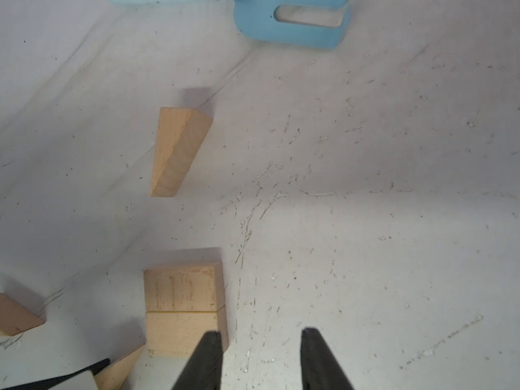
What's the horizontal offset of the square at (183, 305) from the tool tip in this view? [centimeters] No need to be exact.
About 6 cm left, I think.
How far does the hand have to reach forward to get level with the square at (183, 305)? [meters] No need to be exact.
0.08 m from the fingertips.
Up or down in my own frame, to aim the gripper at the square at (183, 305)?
It's down.
